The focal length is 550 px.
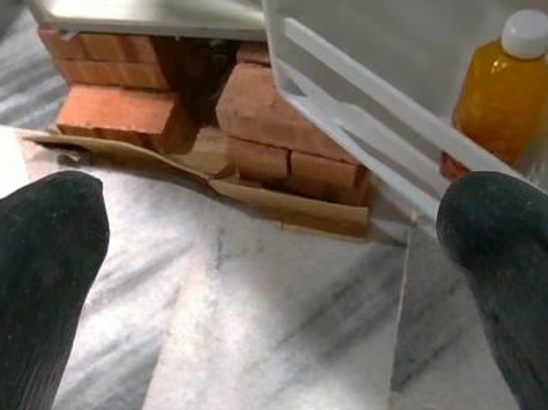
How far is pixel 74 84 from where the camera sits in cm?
94.9

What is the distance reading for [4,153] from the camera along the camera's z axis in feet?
3.222

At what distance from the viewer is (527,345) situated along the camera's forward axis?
0.078m

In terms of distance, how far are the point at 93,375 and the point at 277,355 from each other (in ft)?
0.870

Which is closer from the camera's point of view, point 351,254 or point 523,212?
point 523,212

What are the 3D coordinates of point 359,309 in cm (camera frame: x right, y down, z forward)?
(11.9, 14.6, 78.2)

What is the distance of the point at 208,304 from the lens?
810 mm

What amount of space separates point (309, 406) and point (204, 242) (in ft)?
0.939

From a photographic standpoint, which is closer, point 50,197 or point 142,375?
point 50,197

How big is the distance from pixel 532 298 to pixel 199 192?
0.839m

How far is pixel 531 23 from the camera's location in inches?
14.23

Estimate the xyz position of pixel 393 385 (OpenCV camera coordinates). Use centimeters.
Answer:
(15.4, 23.3, 73.1)

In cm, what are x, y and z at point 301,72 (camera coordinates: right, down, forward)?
(2.8, -13.6, 55.5)

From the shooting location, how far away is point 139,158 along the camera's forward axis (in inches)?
35.85

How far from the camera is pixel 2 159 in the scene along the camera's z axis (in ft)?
3.197

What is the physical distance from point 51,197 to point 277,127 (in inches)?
25.79

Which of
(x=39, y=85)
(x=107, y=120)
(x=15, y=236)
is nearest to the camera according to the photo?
(x=15, y=236)

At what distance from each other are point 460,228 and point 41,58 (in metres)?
1.156

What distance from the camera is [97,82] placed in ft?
3.063

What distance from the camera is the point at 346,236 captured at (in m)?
0.835

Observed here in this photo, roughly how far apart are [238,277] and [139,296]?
0.153m

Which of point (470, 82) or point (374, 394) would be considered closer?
point (470, 82)

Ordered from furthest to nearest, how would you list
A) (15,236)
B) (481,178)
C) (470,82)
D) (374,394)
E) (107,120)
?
(107,120), (374,394), (470,82), (481,178), (15,236)
